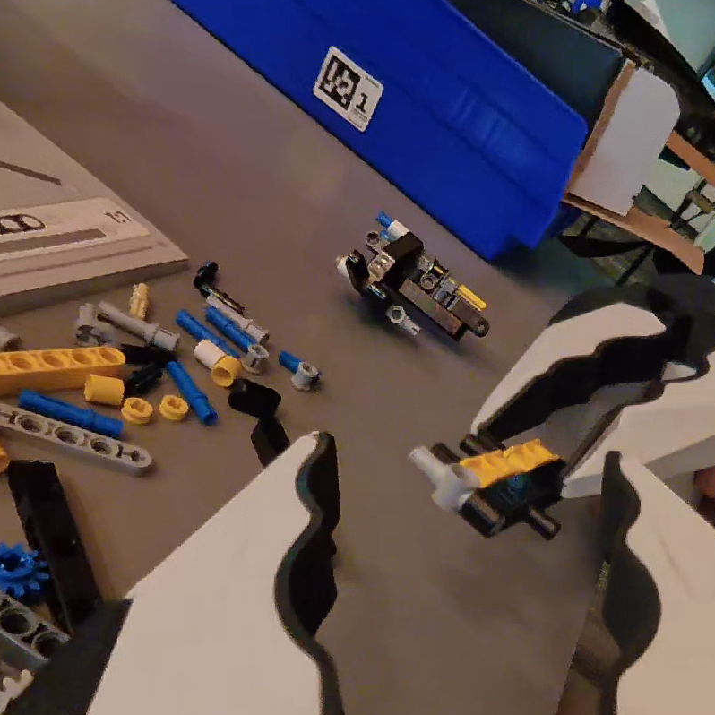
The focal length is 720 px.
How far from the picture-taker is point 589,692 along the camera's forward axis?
219 millimetres

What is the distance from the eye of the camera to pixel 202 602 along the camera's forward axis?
9.2 cm

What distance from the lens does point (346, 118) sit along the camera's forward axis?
51.3 cm

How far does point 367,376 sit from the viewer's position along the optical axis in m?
0.30

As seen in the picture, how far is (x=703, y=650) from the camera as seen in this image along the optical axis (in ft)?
0.24

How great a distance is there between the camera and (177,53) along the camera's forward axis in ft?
1.57

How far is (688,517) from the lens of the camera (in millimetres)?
100

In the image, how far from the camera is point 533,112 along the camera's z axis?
17.75 inches

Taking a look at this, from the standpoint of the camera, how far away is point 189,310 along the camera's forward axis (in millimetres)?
277

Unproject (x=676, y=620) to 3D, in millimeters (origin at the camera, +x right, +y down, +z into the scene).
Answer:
(40, 32, 79)
